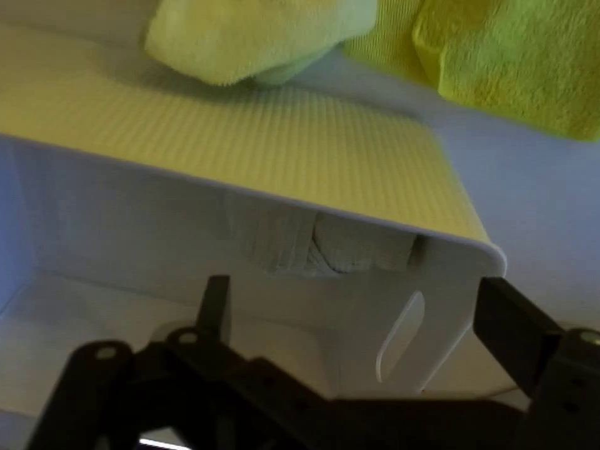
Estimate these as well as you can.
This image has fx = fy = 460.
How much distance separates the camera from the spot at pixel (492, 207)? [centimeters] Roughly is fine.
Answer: 42
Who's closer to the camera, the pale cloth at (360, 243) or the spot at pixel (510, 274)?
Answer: pale cloth at (360, 243)
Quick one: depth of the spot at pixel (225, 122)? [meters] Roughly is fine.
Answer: 0.27
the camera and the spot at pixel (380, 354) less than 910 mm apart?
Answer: yep
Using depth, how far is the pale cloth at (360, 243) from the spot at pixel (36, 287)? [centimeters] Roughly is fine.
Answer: 36
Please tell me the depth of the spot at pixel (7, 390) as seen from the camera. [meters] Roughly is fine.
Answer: 0.39
